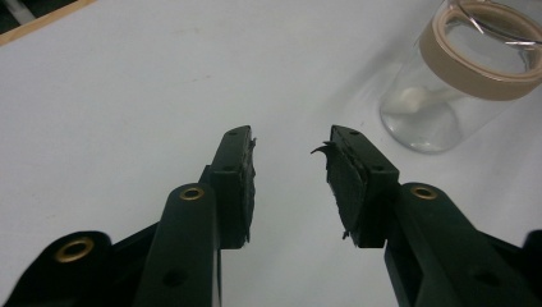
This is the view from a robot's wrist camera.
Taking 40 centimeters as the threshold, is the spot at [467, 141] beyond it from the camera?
no
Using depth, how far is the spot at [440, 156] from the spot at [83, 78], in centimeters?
33.9
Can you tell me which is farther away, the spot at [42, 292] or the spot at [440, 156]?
spot at [440, 156]
